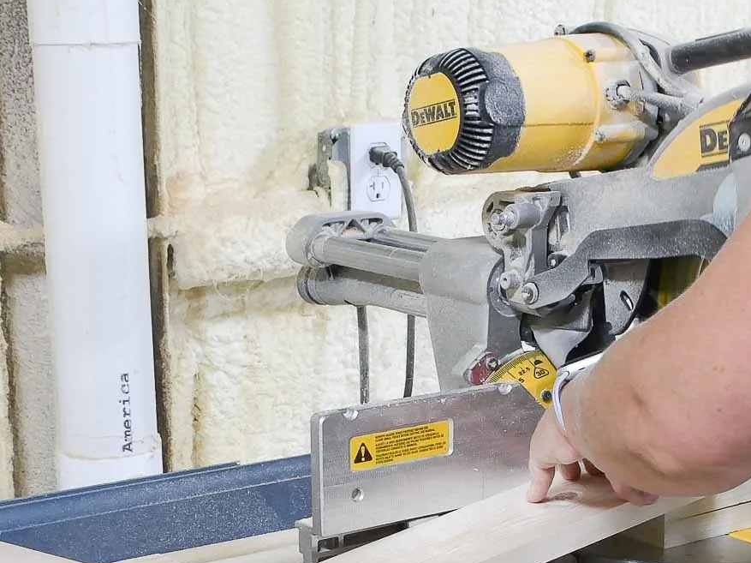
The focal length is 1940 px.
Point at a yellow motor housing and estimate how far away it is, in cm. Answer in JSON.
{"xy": [527, 108], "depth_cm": 151.9}
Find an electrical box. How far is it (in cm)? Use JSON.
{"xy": [366, 172], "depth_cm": 211.8}
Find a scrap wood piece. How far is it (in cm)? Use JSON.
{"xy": [464, 553], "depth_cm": 132.7}
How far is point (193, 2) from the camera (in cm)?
195.7
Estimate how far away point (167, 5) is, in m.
1.94
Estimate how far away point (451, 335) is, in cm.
155.0
